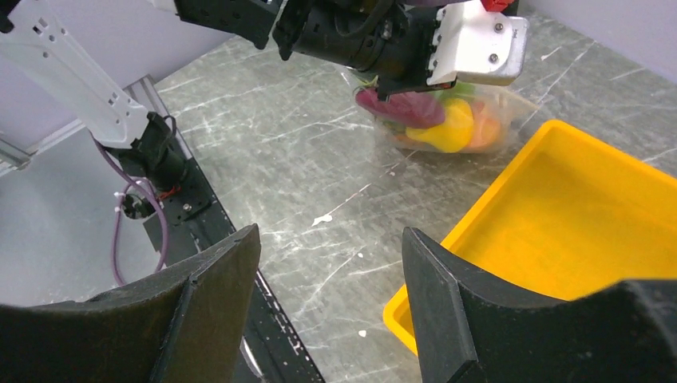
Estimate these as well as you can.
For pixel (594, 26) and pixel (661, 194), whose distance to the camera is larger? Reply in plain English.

Depth comparison of pixel (594, 26) and pixel (661, 194): the farther is pixel (594, 26).

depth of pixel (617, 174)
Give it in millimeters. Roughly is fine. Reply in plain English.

Measured from the camera, pixel (617, 174) is 464 mm away.

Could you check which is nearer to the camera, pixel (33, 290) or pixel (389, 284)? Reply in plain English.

Of pixel (389, 284) and pixel (33, 290), the one nearer the lens is pixel (389, 284).

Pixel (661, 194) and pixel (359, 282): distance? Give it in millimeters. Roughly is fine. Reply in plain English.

A straight line from pixel (661, 194) to pixel (359, 282) would be 408 mm long.

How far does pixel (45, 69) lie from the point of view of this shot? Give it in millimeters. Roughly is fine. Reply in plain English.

Looking through the camera, pixel (45, 69) is about 373 mm away.

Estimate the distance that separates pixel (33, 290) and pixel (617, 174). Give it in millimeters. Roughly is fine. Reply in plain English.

As the crow flies, pixel (33, 290) to pixel (617, 174) is 909 mm.

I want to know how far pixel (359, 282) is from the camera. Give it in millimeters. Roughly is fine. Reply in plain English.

In this image, the depth of pixel (359, 282) is roughly 490 mm.

